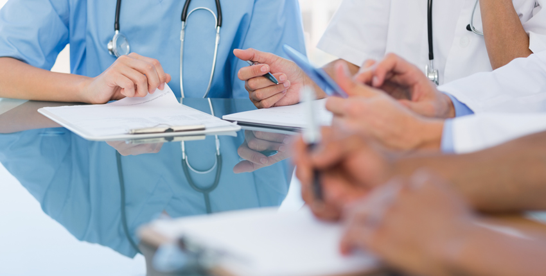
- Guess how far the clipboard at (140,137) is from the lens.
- I'd estimate 34.8 inches.
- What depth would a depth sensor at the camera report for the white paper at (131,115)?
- Approximately 40.9 inches.
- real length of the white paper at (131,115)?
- Estimated 12.8 inches.
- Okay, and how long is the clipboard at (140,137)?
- 12.3 inches, roughly.
